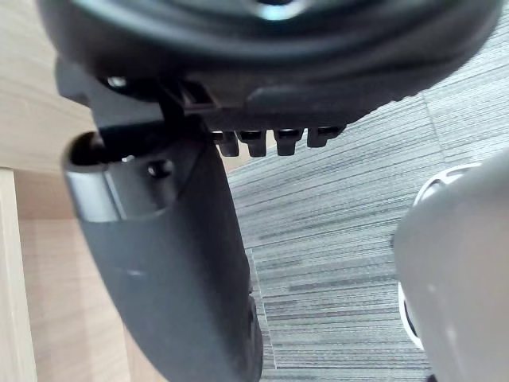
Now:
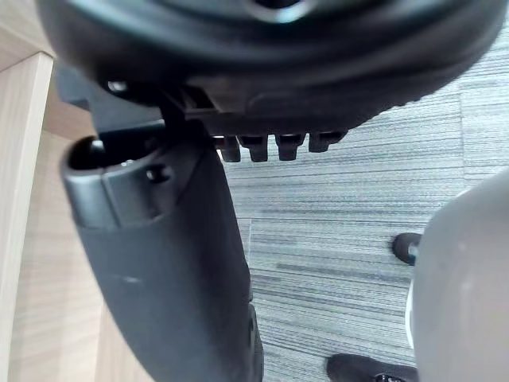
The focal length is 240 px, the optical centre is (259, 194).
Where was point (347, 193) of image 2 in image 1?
[337, 202]
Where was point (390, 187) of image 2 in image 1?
[376, 186]
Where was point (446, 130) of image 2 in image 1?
[415, 119]
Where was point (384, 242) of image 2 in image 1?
[386, 241]
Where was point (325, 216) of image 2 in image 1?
[323, 229]
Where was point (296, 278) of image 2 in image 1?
[311, 296]
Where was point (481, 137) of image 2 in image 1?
[451, 118]
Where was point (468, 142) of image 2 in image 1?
[439, 125]
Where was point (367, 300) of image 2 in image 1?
[386, 302]
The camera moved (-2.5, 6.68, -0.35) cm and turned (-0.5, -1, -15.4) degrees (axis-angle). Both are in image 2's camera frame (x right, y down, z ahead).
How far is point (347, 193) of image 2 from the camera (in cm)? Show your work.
Match in image 1: (337, 202)
Lens distortion: small
Without the rotation = (337, 202) rotated by (0.5, 1, 15.4) degrees = (337, 221)
Shift in y = 221 - 193 = 28 px
Pixels from centre = 221 - 194 = 27 px
Depth = (focal length * move down - pixels from centre * move ahead) / shift = (240 * 6.68 - 27 * (-0.35)) / 28 = (1603.2 - (-9.45)) / 28 = 1612.65 / 28 = 57.6 cm
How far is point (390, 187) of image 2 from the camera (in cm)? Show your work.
Match in image 1: (376, 186)
Lens distortion: small
Without the rotation = (376, 186) rotated by (0.5, 1, 15.4) degrees = (379, 216)
Shift in y = 216 - 187 = 29 px
Pixels from centre = 216 - 194 = 22 px
Depth = (focal length * move down - pixels from centre * move ahead) / shift = (240 * 6.68 - 22 * (-0.35)) / 29 = (1603.2 - (-7.7)) / 29 = 1610.9 / 29 = 55.5 cm
